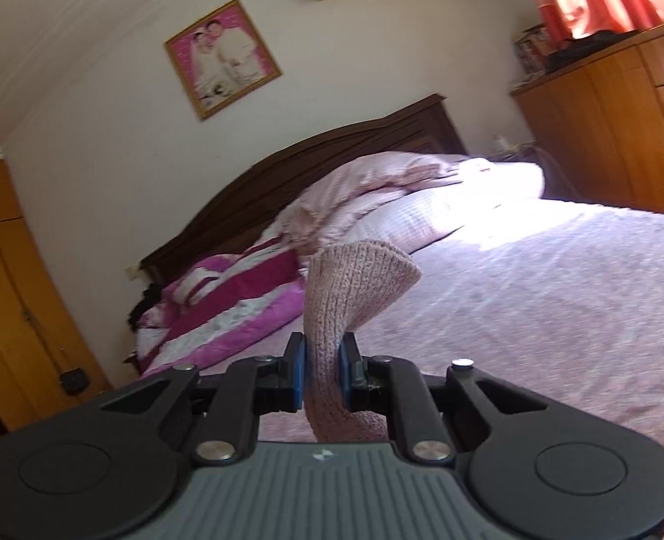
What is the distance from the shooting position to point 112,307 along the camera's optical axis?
226.3 centimetres

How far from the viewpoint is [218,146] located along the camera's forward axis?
81.49 inches

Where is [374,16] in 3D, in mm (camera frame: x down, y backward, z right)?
(-1589, -1890, 279)

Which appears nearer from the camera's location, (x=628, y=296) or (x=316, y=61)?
(x=628, y=296)

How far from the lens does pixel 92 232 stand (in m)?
2.172

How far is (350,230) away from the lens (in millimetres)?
1225

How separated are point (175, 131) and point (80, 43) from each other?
1232mm

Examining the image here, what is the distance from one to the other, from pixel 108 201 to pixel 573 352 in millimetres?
2601

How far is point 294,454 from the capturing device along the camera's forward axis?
0.057 metres

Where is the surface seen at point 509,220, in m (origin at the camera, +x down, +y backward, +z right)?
(-0.134, -0.926, 0.494)

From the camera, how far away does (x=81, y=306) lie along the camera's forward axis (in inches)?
89.52

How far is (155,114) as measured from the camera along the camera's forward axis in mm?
2040

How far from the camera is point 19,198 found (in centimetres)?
213.7

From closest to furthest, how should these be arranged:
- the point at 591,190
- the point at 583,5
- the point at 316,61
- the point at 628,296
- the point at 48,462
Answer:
1. the point at 48,462
2. the point at 628,296
3. the point at 583,5
4. the point at 591,190
5. the point at 316,61

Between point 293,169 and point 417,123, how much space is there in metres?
0.766

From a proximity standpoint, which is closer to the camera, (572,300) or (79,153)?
(572,300)

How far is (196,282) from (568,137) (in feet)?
7.155

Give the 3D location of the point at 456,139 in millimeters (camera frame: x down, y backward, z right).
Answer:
(-765, -1982, 744)

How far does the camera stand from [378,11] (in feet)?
6.172

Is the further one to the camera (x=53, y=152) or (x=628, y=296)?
(x=53, y=152)

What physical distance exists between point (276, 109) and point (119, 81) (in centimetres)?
121.6

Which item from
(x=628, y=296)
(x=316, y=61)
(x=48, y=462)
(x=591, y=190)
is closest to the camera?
(x=48, y=462)

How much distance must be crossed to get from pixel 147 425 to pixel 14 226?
313.1 cm
